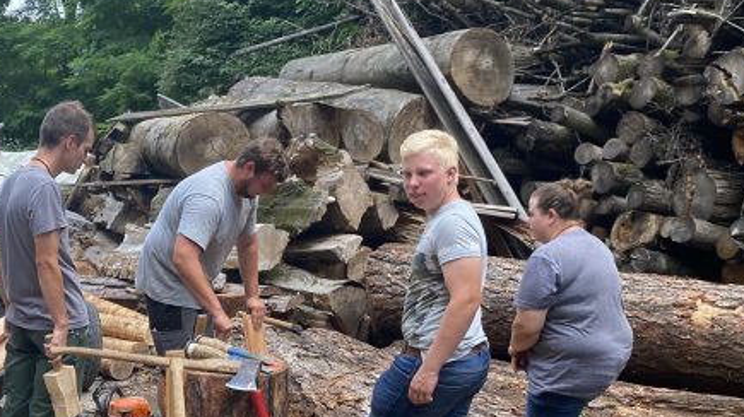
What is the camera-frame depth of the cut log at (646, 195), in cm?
696.5
